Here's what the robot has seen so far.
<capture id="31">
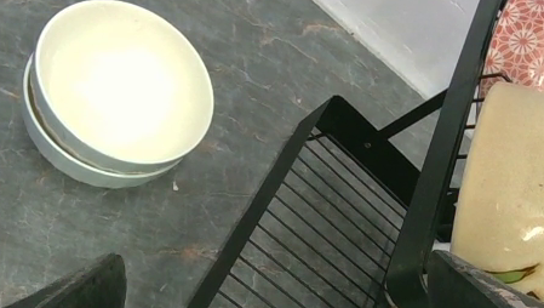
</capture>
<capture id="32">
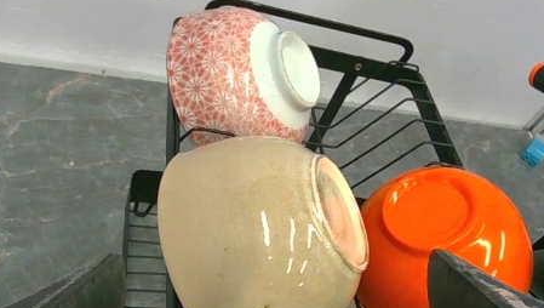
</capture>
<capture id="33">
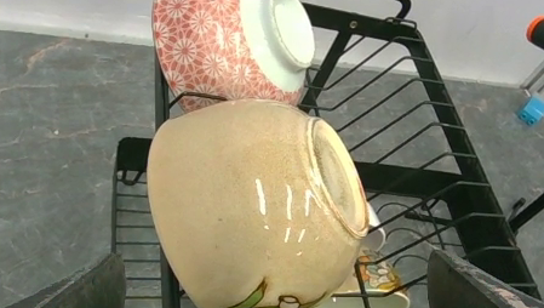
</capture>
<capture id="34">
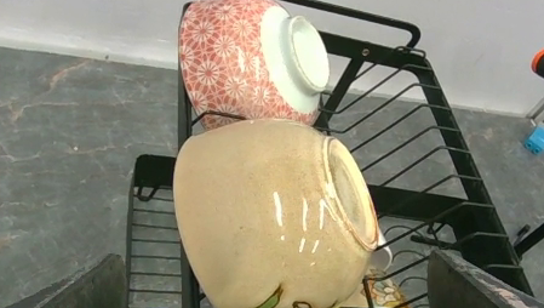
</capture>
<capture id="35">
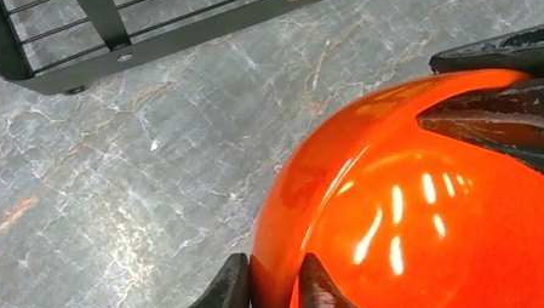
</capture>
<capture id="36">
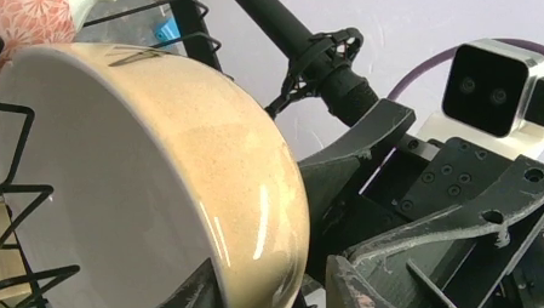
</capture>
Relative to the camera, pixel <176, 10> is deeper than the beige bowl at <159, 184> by 14.5 cm.
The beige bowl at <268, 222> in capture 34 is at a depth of 22.0 cm.
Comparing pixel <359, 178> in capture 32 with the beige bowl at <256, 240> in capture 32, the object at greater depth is pixel <359, 178> in capture 32.
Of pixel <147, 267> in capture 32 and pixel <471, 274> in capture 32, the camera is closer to pixel <471, 274> in capture 32.
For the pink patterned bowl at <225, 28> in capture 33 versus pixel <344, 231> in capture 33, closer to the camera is pixel <344, 231> in capture 33.
